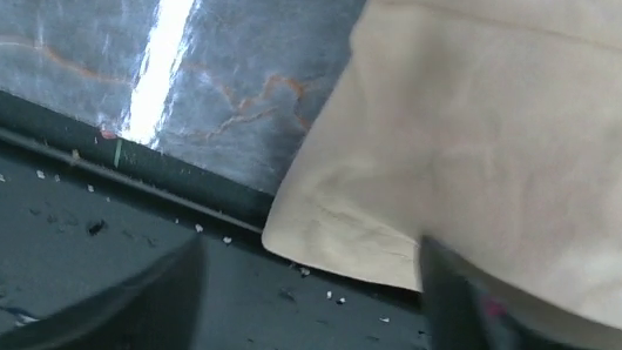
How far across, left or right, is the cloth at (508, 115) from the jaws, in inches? right 2.7 inches
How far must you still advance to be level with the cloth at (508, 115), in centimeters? about 3.9 centimeters
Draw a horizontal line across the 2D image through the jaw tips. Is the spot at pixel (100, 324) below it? yes
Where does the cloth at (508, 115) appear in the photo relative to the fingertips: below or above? above
